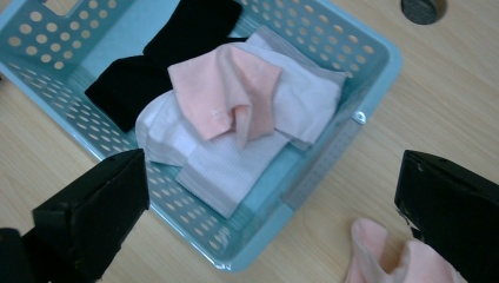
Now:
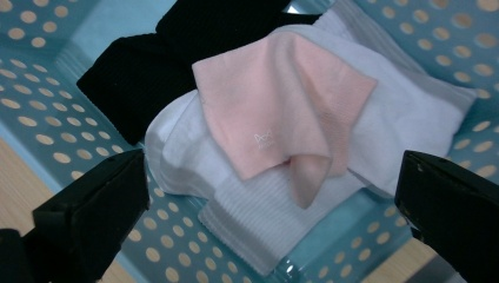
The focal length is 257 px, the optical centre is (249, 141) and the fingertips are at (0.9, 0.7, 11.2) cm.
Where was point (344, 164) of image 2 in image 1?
[271, 125]
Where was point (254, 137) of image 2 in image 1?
[211, 112]
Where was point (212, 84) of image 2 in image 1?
[181, 79]
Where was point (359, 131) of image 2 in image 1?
[277, 101]
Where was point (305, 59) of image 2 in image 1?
[238, 59]
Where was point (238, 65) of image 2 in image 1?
[197, 67]
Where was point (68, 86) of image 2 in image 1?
[78, 95]
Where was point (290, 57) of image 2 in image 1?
[228, 58]
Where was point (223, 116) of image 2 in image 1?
[189, 99]
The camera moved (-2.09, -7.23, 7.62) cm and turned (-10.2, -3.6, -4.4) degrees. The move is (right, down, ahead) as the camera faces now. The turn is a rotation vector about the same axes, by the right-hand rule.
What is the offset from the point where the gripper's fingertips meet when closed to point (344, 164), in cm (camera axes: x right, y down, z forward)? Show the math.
Same point in image 1: (271, 125)
Lens distortion: small
Without the rotation = (271, 125) rotated by (10.2, 3.6, 4.4) degrees = (291, 80)
Parallax in y = 80 − 164 = -84 px
Pixels from centre = 80 − 141 = -61 px
Depth = (focal length × move down − pixels from centre × move ahead) / parallax = (257 × (-7.23) − (-61) × 7.62) / (-84) = (-1858.11 − (-464.82)) / (-84) = -1393.29 / (-84) = 16.6 cm
Right of the camera = (x − centre x) × depth / focal length = (344 − 249) × 16.6 / 257 = 6.1 cm
Down from the camera = (y − centre y) × depth / focal length = (164 − 141) × 16.6 / 257 = 1.5 cm
From the fingertips = (right, down, depth) − fingertips = (6.1, 1.5, 16.6) − (0.9, 0.7, 11.2) = (5.2, 0.8, 5.4) cm
If I closed now, would that point be between the fingertips? no
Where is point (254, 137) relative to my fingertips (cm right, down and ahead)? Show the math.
Same point in image 1: (211, 112)
Lens distortion: small
Without the rotation = (211, 112) rotated by (10.2, 3.6, 4.4) degrees = (230, 62)
Parallax in y = 62 − 137 = -75 px
Pixels from centre = 62 − 141 = -79 px
Depth = (focal length × move down − pixels from centre × move ahead) / parallax = (257 × (-7.23) − (-79) × 7.62) / (-75) = (-1858.11 − (-601.98)) / (-75) = -1256.13 / (-75) = 16.7 cm
Right of the camera = (x − centre x) × depth / focal length = (254 − 249) × 16.7 / 257 = 0.3 cm
Down from the camera = (y − centre y) × depth / focal length = (137 − 141) × 16.7 / 257 = -0.3 cm
From the fingertips = (right, down, depth) − fingertips = (0.3, -0.3, 16.7) − (0.9, 0.7, 11.2) = (-0.6, -1.0, 5.5) cm
If I closed now, would that point be between the fingertips? no
